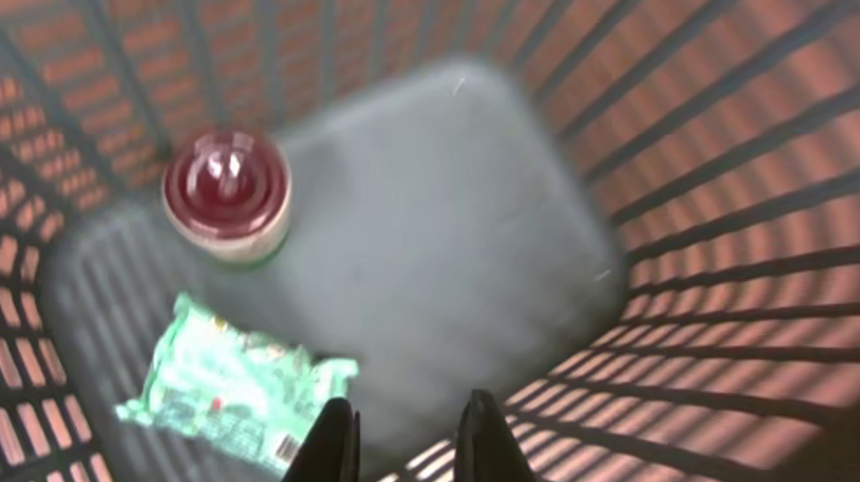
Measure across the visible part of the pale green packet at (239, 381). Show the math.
Physical size ~ 6.7 cm
Edge pixels: (215, 444), (259, 332)
Apparent size = sqrt((259 - 215)**2 + (444 - 332)**2) = 120 px
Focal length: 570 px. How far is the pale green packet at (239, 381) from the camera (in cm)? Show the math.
Distance from the camera = focal length * physical size / apparent size = 570 * 6.7 / 120 = 31.8 cm
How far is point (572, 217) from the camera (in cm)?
42.1
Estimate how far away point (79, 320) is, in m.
0.347
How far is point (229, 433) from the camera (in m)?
0.325
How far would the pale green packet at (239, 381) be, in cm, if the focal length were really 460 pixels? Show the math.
Distance from the camera = focal length * physical size / apparent size = 460 * 6.7 / 120 = 25.7 cm
